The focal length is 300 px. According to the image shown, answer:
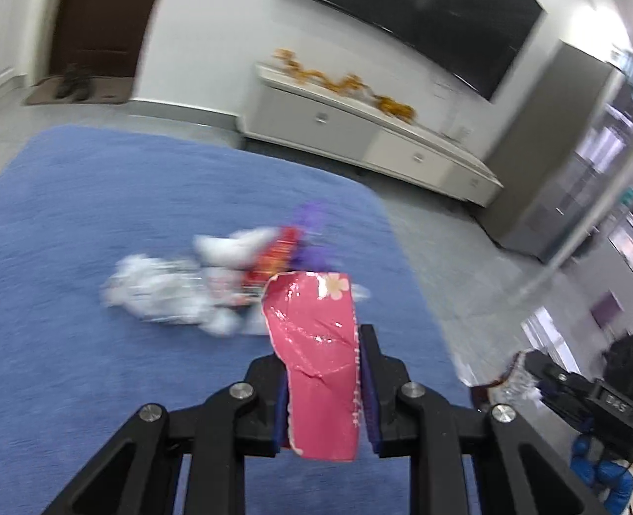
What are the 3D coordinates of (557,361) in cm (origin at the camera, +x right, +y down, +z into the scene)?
(146.1, 64.4, 132.8)

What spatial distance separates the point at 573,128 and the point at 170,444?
93.85 inches

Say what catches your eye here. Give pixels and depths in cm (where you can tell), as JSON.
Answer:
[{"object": "low white sideboard", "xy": [361, 137], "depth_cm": 143.3}, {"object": "pink foil wrapper", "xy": [319, 355], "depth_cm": 10.3}, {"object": "blue rug", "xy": [61, 226]}, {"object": "wall TV", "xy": [406, 0], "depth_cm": 105.7}]

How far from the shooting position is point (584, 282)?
9.054 feet

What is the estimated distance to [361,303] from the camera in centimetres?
32.6

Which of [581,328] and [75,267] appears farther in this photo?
[581,328]

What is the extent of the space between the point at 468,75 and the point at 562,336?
6.209 feet

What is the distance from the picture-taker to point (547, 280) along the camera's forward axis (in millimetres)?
2170

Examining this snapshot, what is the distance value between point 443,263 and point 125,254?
149.3 centimetres

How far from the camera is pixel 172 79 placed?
1.221 metres

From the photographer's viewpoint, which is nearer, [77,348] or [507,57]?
[77,348]

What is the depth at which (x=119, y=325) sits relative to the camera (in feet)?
0.648

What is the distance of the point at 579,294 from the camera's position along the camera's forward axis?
254.5cm

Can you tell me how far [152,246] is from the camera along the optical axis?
0.262 metres

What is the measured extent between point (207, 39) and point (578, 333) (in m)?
3.277

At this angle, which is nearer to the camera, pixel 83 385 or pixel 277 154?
pixel 83 385

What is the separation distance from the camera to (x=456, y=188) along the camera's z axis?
1857mm

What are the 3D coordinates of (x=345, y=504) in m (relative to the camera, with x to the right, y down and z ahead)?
(0.019, 0.184, 0.169)
